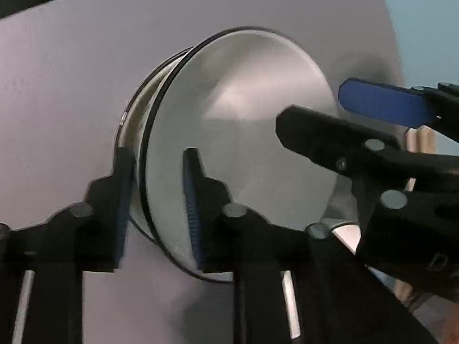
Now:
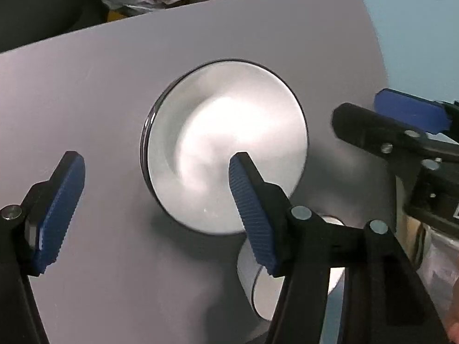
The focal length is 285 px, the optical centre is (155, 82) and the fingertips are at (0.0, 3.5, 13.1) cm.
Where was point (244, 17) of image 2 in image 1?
out of view
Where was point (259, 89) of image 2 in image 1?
[274, 60]
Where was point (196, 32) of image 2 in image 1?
[183, 2]
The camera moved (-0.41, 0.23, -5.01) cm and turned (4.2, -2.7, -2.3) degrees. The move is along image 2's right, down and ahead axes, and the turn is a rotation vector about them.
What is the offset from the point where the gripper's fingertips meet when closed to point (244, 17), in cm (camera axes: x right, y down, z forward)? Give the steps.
In image 1: out of view, so can't triangulate
Estimated depth ≈ 25.7 cm
Right of the camera ≈ 8.6 cm
Down from the camera ≈ -6.1 cm
From the fingertips = (right, down, depth) − fingertips = (8.6, -6.1, 25.7) − (0.0, 3.5, 13.1) = (8.6, -9.6, 12.6) cm
Between the fingers? no
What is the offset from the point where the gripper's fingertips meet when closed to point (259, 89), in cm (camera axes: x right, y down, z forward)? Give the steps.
In image 1: (274, 60)
Lens distortion: small
With the camera's turn undone = (274, 60) rotated by (-4.2, 2.7, 2.3) degrees = (290, 86)
Parallax in x = 290 − 259 = 31 px
Pixels from centre = 290 − 155 = 135 px
Depth = (focal length × move right − pixels from centre × move ahead) / parallax = (285 × (-0.41) − 135 × (-5.01)) / 31 = (-116.85 − (-676.35)) / 31 = 559.5 / 31 = 18.0 cm
Right of the camera ≈ 6.9 cm
Down from the camera ≈ 0.5 cm
From the fingertips = (right, down, depth) − fingertips = (6.9, 0.5, 18.0) − (0.0, 3.5, 13.1) = (6.9, -3.0, 4.9) cm
Between the fingers? no
